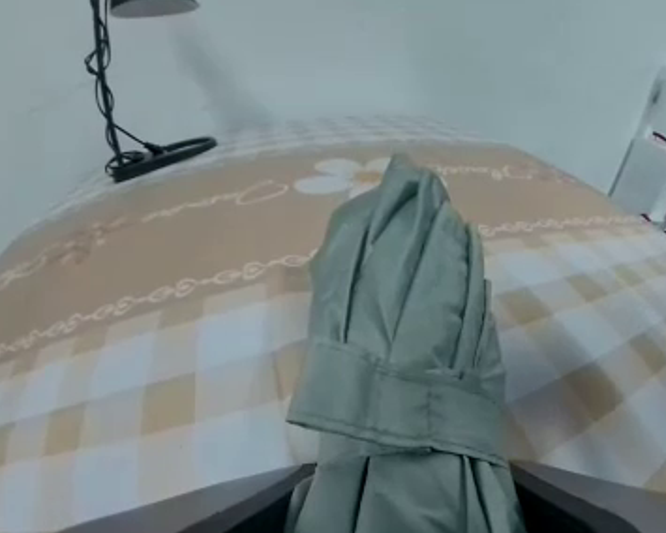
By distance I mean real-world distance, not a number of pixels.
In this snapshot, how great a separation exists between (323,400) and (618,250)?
13.06 inches

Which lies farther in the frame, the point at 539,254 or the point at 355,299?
the point at 539,254

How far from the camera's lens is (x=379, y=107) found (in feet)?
2.665

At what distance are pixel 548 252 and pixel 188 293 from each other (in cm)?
29.5

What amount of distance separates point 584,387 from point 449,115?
3.174ft

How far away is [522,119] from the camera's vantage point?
2.899ft

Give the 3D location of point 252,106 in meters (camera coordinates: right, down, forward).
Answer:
(-0.229, -0.434, 0.757)

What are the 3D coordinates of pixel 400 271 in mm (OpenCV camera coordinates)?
(25, 1, 105)

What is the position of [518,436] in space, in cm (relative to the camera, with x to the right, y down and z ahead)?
(8.1, 7.5, 9.3)

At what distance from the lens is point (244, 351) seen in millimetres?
153

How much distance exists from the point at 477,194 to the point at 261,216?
0.240m

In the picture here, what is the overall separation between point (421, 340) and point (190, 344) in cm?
13.6

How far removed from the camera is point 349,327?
0.334ft

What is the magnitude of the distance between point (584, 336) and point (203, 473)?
225mm

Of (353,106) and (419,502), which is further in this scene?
(353,106)

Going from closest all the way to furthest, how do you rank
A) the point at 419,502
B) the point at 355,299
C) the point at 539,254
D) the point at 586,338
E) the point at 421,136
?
1. the point at 419,502
2. the point at 355,299
3. the point at 586,338
4. the point at 539,254
5. the point at 421,136

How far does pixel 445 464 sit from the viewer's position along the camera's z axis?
0.232 ft

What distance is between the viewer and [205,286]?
20.5 cm

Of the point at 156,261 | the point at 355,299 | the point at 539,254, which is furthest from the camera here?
the point at 156,261

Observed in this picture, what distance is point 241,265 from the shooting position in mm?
221

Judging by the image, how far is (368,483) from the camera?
73 mm

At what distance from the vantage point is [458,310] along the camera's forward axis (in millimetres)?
97

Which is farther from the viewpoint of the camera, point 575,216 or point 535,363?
point 575,216
